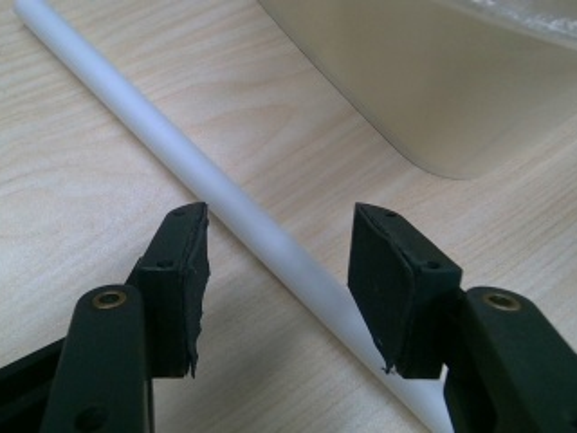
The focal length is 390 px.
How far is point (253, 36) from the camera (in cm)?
16.8
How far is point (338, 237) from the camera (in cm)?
13.3
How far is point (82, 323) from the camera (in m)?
0.063
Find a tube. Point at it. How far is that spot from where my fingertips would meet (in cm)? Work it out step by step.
Where the fingertips would meet: at (280, 242), depth ~ 11.4 cm
Tube: at (226, 193), depth ~ 12.9 cm
Forward = object depth - fingertip depth = 12.9 - 11.4 = 1.5 cm
Right of the fingertips ~ -1.6 cm
Down from the fingertips ~ -1.5 cm
Total distance = sqrt(forward**2 + right**2 + down**2) = sqrt(1.5**2 + (-1.6)**2 + (-1.5)**2) = 2.7 cm
